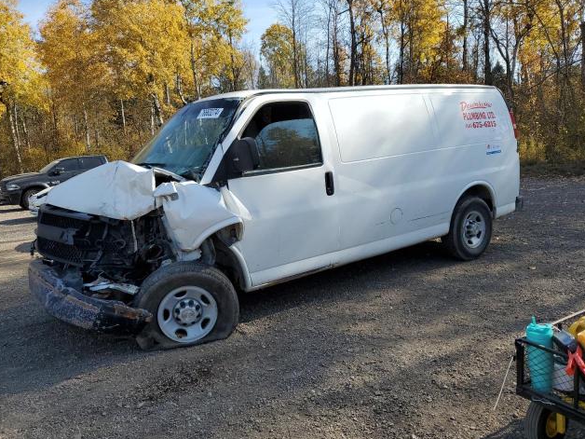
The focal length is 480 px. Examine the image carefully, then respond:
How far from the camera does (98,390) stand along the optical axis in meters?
3.61

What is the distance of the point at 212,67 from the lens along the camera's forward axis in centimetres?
3285

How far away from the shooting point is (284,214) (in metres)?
4.60

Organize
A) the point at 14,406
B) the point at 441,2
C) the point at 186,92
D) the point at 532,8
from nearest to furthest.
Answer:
1. the point at 14,406
2. the point at 532,8
3. the point at 441,2
4. the point at 186,92

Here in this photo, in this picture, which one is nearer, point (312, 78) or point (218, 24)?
point (218, 24)

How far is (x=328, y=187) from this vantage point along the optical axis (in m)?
4.89

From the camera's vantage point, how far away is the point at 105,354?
4.22 metres

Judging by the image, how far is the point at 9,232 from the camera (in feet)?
38.6

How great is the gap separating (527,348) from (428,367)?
3.98 ft

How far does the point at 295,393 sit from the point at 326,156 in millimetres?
2397

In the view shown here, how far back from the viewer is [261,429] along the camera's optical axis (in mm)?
3032

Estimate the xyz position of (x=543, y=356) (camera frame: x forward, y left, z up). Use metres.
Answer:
(2.49, -1.29, -0.70)

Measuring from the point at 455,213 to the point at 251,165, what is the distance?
10.1 feet

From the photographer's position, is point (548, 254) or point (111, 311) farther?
point (548, 254)

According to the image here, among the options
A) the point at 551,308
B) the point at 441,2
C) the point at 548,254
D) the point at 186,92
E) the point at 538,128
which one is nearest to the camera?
the point at 551,308

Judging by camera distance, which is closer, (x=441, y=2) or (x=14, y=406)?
(x=14, y=406)

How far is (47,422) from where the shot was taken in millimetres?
3234

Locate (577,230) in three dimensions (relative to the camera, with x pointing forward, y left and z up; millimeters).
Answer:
(7450, -4373, -172)

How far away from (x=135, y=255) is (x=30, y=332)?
5.46 feet

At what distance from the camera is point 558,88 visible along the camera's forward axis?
61.0 ft

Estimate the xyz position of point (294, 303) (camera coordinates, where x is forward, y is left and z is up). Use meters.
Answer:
(5.22, -0.02, -0.90)

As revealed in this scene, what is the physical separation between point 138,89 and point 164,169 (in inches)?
901

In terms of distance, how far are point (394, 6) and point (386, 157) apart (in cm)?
2946
